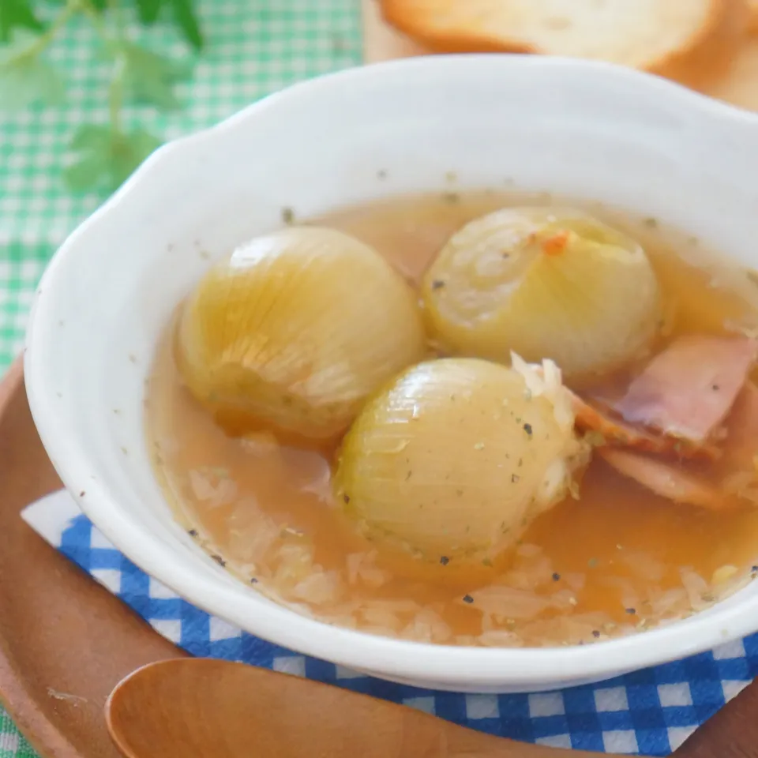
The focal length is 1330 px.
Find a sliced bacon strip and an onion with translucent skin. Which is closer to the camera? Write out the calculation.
Sliced bacon strip: pixel (635, 434), depth ≈ 26.9 cm
Onion with translucent skin: pixel (458, 458), depth ≈ 24.0 cm
Compare the depths: 24.0 < 26.9
Closer to the camera: onion with translucent skin
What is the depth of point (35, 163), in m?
0.37
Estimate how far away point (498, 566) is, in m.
0.25
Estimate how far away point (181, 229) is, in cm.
28.3
